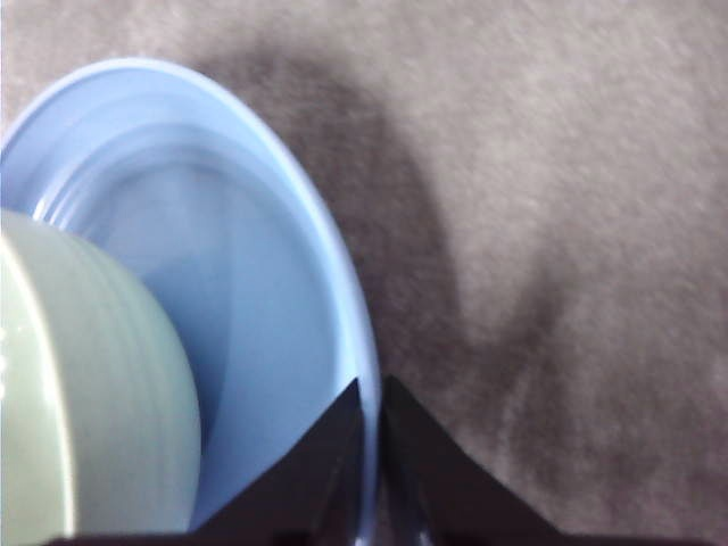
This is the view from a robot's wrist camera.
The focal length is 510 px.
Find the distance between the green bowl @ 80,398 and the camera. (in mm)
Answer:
102
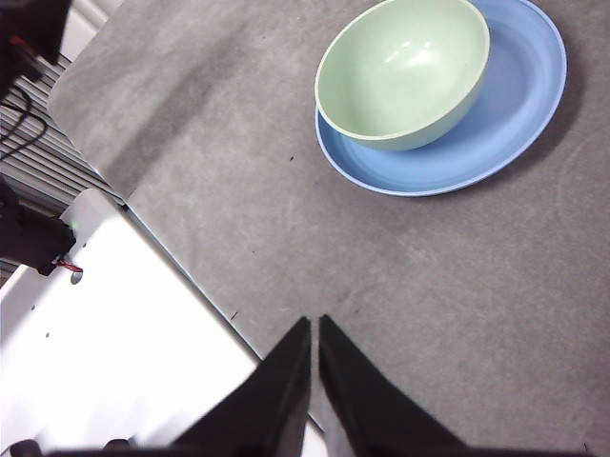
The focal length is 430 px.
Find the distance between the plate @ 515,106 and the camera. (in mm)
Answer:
342
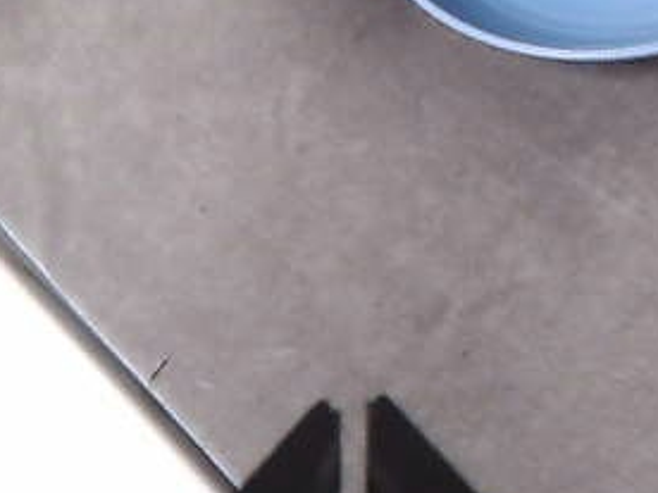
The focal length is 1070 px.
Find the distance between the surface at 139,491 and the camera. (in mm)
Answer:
375
